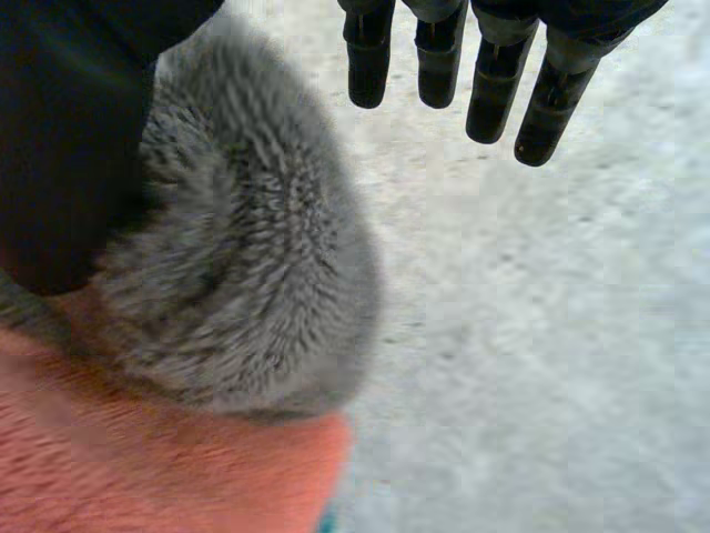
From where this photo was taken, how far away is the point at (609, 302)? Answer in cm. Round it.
It's roughly 53 cm from the lens.
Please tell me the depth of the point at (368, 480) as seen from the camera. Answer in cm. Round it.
53 cm from the camera.
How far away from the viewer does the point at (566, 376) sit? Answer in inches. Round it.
21 in from the camera.
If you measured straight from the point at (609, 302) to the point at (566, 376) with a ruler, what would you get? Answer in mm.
roughly 105 mm
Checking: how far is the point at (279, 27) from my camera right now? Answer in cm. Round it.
60 cm or so.
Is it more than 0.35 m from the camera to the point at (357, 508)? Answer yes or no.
yes
